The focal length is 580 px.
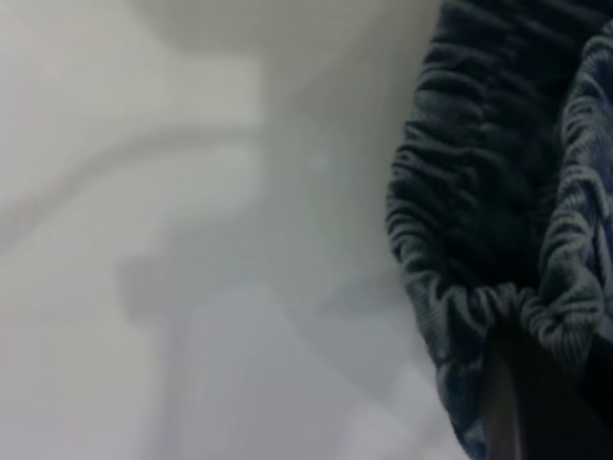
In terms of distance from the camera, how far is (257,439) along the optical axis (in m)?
0.16

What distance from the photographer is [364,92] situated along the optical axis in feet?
0.47

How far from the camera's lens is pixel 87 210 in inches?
5.69

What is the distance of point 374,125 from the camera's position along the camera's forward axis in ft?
0.47

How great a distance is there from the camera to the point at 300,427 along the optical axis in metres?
0.16

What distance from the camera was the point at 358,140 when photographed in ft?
0.48

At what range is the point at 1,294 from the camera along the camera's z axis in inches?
5.75

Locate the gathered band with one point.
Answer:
(480, 219)
